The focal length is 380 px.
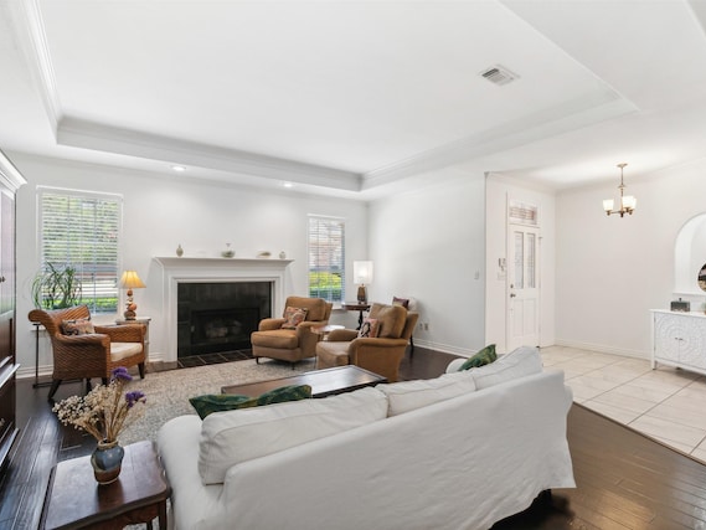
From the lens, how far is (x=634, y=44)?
7.61 ft

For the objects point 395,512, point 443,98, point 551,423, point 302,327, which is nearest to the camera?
point 395,512

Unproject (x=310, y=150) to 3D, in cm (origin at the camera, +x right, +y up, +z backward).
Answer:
(-57, 154, -522)

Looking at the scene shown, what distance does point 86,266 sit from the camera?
16.7 ft

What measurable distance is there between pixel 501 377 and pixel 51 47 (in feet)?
12.5

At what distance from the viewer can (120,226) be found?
5.28 m

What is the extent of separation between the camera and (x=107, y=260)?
5219 millimetres

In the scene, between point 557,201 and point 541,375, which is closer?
point 541,375

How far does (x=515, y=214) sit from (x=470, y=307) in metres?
1.63

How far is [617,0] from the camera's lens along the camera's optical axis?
1.96 metres

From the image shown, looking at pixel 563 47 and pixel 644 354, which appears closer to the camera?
pixel 563 47

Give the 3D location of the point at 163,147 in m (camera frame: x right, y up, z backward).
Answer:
(-2.34, 1.45, -4.82)

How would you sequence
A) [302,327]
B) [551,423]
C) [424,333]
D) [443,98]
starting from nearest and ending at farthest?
[551,423]
[443,98]
[302,327]
[424,333]

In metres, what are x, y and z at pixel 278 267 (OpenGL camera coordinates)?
(-1.24, -0.04, -6.46)

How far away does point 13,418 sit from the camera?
9.13 ft

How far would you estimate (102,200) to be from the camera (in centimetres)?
521

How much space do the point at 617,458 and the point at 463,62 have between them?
3.09 metres

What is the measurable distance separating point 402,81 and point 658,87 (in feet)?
6.35

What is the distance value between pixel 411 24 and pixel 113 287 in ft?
16.0

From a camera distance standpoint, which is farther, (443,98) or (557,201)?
(557,201)

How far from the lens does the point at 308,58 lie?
297 centimetres

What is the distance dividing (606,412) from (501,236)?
9.24 ft

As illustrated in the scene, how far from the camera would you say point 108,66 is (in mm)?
3120
